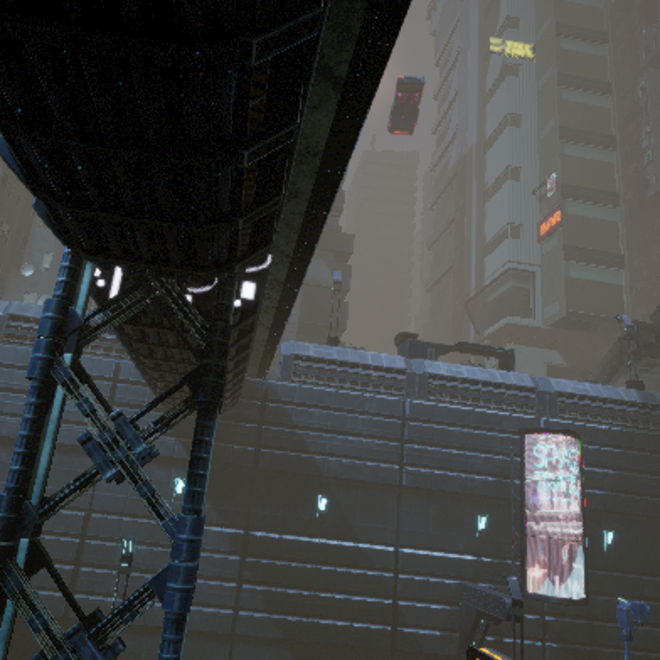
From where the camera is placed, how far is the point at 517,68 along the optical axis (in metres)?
57.3

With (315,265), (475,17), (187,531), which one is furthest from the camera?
(475,17)

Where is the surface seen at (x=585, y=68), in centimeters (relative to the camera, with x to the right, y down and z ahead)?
(2400, -2485, 5487)

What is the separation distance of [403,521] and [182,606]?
15.8 meters

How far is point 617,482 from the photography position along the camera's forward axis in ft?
78.4

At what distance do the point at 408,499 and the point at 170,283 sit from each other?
1632 centimetres

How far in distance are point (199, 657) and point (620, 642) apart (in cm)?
1637

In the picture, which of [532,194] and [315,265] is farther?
[532,194]

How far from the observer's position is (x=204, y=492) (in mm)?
8012

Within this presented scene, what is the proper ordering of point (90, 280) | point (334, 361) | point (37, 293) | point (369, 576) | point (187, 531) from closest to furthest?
point (187, 531), point (90, 280), point (369, 576), point (334, 361), point (37, 293)

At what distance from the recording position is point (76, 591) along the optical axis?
1844cm

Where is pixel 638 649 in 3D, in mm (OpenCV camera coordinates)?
(12058, 12644, 22001)

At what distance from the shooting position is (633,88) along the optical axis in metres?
65.4

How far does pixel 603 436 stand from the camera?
24.4 m

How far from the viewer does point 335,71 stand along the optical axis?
6.71 meters

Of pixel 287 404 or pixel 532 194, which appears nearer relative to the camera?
pixel 287 404

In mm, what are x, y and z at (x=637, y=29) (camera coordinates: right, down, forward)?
(37468, -36924, 71757)

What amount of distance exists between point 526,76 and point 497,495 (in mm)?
48369

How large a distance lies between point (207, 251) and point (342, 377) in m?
16.5

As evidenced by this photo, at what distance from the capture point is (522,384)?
2505 cm

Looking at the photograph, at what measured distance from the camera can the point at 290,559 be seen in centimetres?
2044

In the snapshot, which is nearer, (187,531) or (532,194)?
(187,531)

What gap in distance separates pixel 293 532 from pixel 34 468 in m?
14.8
